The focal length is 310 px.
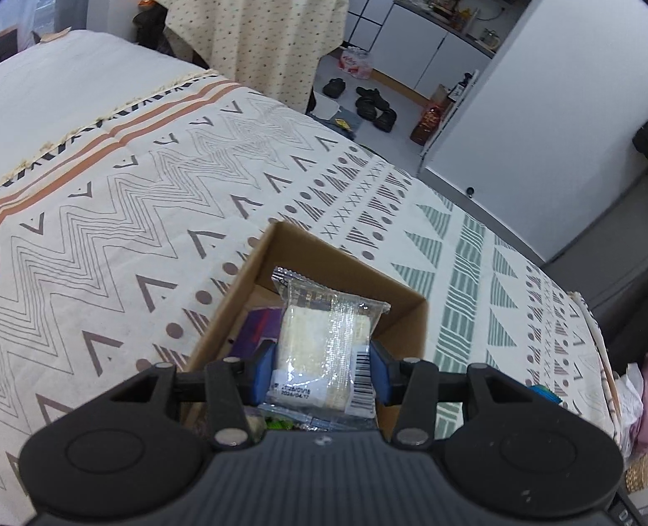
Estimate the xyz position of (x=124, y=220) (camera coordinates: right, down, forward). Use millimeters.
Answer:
(-234, -52, 306)

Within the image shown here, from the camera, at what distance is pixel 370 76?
226.8 centimetres

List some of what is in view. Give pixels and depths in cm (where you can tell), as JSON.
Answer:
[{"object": "open cardboard box", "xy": [360, 266], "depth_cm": 25.8}, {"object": "patterned cloth", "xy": [118, 212], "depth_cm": 30.9}, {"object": "purple packet", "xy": [257, 332]}, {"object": "clear-wrapped pale snack pack", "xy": [321, 336]}]

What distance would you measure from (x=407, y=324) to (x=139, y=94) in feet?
2.003

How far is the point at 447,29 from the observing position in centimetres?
175.5

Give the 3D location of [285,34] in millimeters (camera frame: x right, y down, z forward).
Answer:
(-92, -563, 603)

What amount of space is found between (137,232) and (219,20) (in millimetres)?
589

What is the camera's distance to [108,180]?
0.331 meters

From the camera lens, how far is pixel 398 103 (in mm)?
2079

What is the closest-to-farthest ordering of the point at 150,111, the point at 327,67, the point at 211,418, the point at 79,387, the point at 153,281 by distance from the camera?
the point at 211,418 < the point at 79,387 < the point at 153,281 < the point at 150,111 < the point at 327,67

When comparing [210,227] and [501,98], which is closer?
[210,227]

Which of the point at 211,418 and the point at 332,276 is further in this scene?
the point at 332,276

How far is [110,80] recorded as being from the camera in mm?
456

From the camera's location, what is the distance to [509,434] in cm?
5.2

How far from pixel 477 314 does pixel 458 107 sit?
1.317 m

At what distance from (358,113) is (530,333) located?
5.351 feet

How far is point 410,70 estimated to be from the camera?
2130 millimetres

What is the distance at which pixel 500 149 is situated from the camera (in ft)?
4.038
